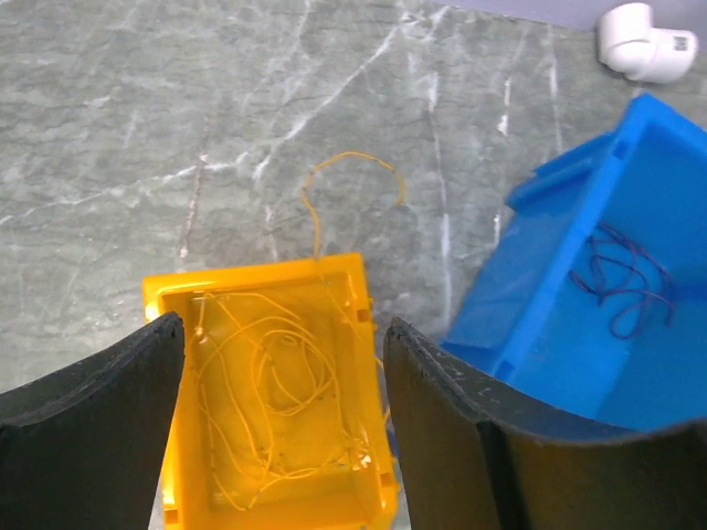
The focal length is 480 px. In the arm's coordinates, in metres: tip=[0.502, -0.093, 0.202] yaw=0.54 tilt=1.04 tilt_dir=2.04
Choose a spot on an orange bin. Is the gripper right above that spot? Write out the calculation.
Orange bin: at (276, 452)
Where the gripper would land: (260, 332)
Offset right in the image: about 0.014 m
Offset up in the image: about -0.080 m
Image right, in the arm's axes = (cos(yaw), sin(yaw)) = (cos(0.54), sin(0.54)) = (0.858, 0.514)
Image up, in the arm's axes = (-sin(yaw), cos(yaw)) = (-0.514, 0.858)
Move = offset right * image right + offset up * image up = 0.014 * (0.858, 0.514) + (-0.080) * (-0.514, 0.858) = (0.053, -0.061) m
Goal = tip + move = (0.502, -0.093) + (0.053, -0.061) = (0.555, -0.154) m
Length of the move = sqrt(0.053^2 + (-0.061)^2) = 0.081 m
Lined up (within 0.02 m)? 0.081 >= 0.02, so no
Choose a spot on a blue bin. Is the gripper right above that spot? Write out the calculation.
Blue bin: at (654, 179)
Where the gripper would land: (260, 332)
Offset right in the image: about 0.237 m
Offset up in the image: about 0.096 m
Image right, in the arm's axes = (cos(yaw), sin(yaw)) = (cos(0.54), sin(0.54)) = (0.858, 0.514)
Image up, in the arm's axes = (-sin(yaw), cos(yaw)) = (-0.514, 0.858)
Move = offset right * image right + offset up * image up = 0.237 * (0.858, 0.514) + 0.096 * (-0.514, 0.858) = (0.154, 0.204) m
Goal = tip + move = (0.502, -0.093) + (0.154, 0.204) = (0.656, 0.111) m
Length of the move = sqrt(0.154^2 + 0.204^2) = 0.256 m
Lined up (within 0.02 m)? 0.256 >= 0.02, so no
